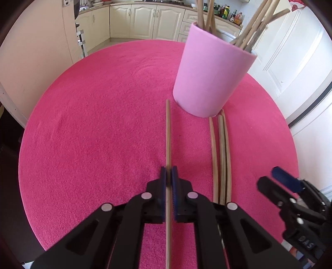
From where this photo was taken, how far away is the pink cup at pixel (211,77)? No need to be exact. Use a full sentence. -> Measured from the camera, the pink cup at pixel (211,77) is 12 centimetres away.
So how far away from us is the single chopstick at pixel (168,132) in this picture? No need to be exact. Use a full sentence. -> The depth at the single chopstick at pixel (168,132) is 15 centimetres.
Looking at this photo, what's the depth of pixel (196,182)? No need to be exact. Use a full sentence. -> From the viewpoint of this photo, pixel (196,182) is 13 centimetres away.
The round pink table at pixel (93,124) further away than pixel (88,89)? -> nope
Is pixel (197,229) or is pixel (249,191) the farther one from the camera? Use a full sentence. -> Checking pixel (197,229) against pixel (249,191), the farther from the camera turns out to be pixel (249,191).
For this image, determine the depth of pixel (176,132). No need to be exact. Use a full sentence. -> Relative to the camera, pixel (176,132) sits at a depth of 16 centimetres.
